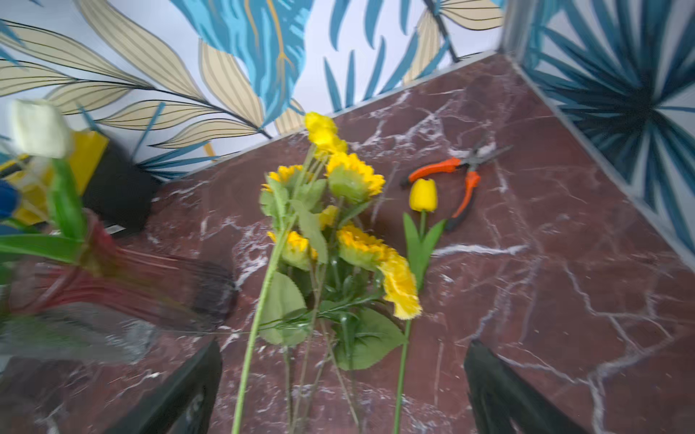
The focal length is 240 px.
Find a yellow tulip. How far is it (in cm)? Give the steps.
Position in the image: (422, 195)
Edges: (422, 211), (424, 179)
Apparent span = sqrt((424 - 422)^2 + (211 - 179)^2) = 32 px
True span ≈ 4.4 cm
Distance = focal length * true span / apparent span = 240 * 4.4 / 32 = 33.0 cm
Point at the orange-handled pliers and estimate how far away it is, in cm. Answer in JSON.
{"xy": [473, 180], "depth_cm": 34.3}
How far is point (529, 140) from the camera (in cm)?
36.5
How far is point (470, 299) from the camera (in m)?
0.299
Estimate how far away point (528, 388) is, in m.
0.069
